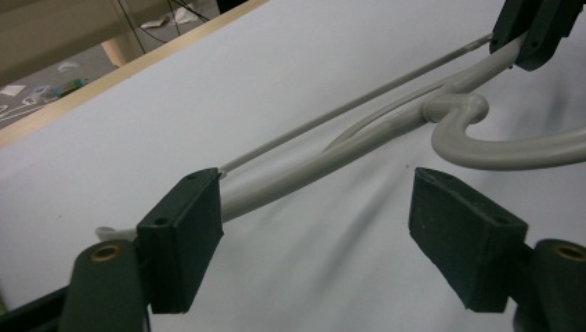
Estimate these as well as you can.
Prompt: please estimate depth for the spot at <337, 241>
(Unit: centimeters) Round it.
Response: 21 cm.

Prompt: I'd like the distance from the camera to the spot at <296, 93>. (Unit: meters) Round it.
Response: 0.33 m.

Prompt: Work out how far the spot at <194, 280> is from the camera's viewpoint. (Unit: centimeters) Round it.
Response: 8 cm.

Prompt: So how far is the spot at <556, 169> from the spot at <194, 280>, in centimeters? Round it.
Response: 27 cm.

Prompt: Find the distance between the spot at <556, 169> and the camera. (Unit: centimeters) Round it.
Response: 23 cm.

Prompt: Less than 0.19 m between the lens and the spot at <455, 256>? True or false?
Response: True.

